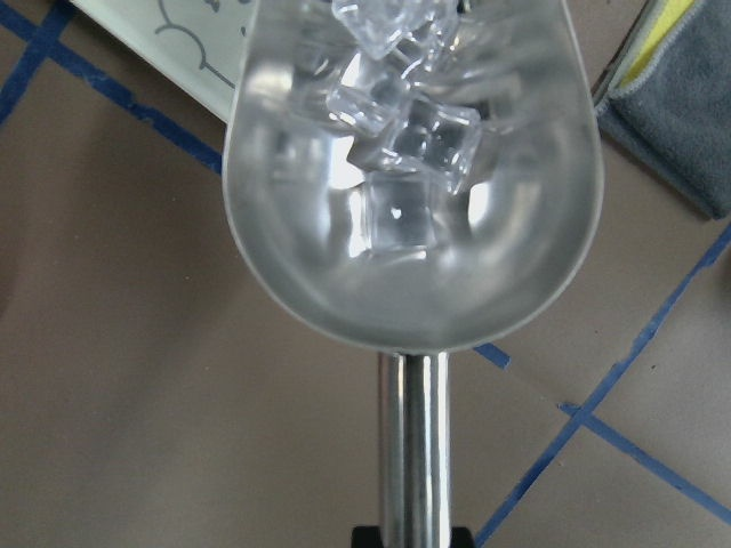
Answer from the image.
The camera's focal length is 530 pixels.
Q: How wide does the ice at 400,222 measure in inches?
A: 0.7 in.
Q: Tell me how far into the scene the ice at 400,222 sits, measured from the camera.
Options: 27.8 in | 5.4 in | 16.1 in | 9.4 in
A: 5.4 in
